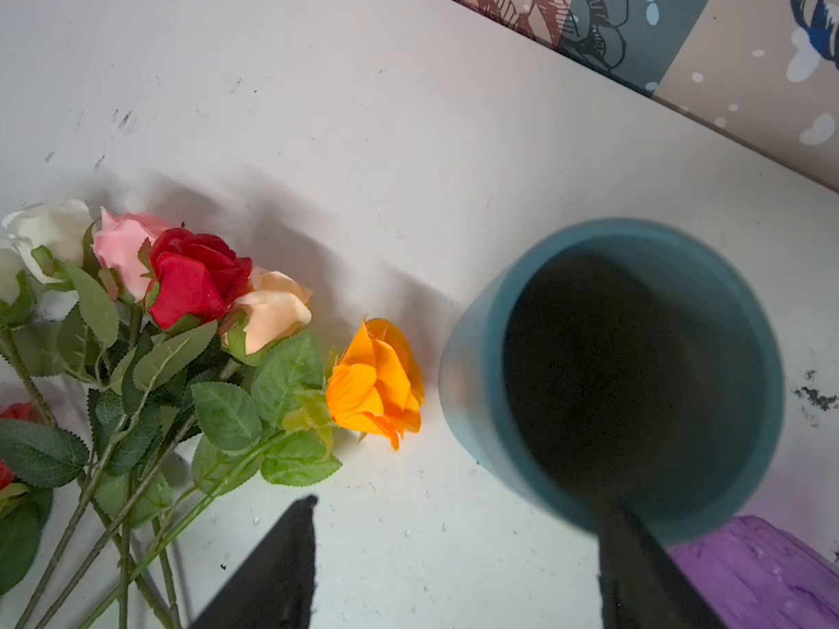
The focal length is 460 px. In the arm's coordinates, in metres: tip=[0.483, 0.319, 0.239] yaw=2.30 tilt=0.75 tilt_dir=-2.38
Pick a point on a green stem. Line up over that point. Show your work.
Green stem: pixel (161, 543)
Where the gripper would land: (465, 436)
Offset right in the picture ≈ -0.188 m
Offset up in the picture ≈ -0.056 m
Picture right, in the arm's axes = (cos(yaw), sin(yaw)) = (cos(2.30), sin(2.30)) = (-0.666, 0.746)
Picture up, in the arm's axes = (-sin(yaw), cos(yaw)) = (-0.746, -0.666)
Move = offset right × picture right + offset up × picture up = -0.188 × (-0.666, 0.746) + (-0.056) × (-0.746, -0.666) = (0.167, -0.103) m
Goal = tip + move = (0.483, 0.319) + (0.167, -0.103) = (0.650, 0.216) m
Distance to move = √(0.167² + (-0.103)²) = 0.196 m
Lined up before moving (within 0.02 m)? 0.196 ≥ 0.02, so no
